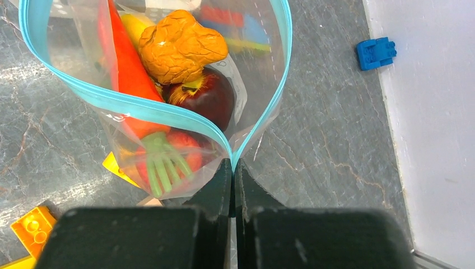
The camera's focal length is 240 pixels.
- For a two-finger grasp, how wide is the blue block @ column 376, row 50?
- 5.3 cm
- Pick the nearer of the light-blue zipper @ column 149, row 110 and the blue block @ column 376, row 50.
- the light-blue zipper
